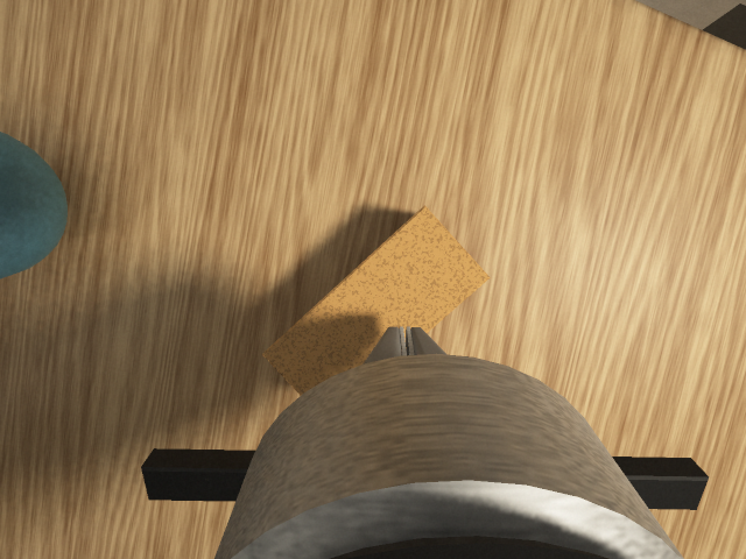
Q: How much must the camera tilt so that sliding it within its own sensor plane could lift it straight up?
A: 84 degrees
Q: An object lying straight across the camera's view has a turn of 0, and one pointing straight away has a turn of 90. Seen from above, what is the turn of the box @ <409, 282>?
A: 42 degrees
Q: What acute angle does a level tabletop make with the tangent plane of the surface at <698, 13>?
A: 90 degrees
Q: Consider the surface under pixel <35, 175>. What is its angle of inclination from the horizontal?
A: 89 degrees
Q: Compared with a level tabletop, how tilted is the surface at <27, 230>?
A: 77 degrees
